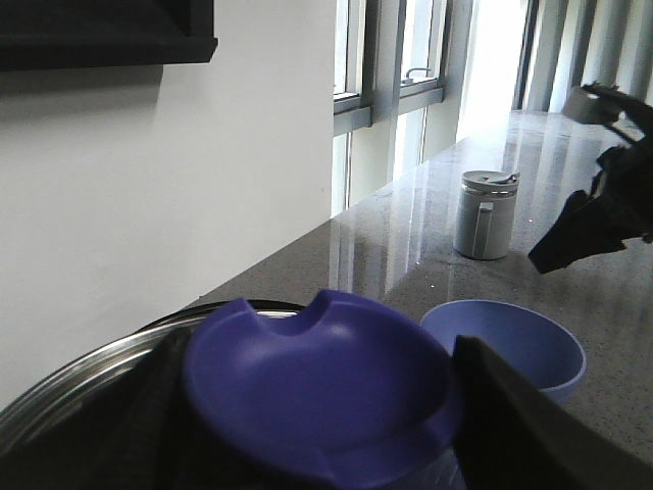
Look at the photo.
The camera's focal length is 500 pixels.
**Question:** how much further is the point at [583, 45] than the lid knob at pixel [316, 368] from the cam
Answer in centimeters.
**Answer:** 204.4 cm

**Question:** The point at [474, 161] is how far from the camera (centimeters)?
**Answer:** 137.8 cm

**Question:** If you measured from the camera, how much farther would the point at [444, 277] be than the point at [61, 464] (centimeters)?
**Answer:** 67.5 cm

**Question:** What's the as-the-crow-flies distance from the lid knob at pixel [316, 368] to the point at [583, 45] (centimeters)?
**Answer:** 244.4 cm

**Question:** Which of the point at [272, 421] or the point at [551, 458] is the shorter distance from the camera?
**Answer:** The point at [551, 458]

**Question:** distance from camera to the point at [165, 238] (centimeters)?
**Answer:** 57.6 cm

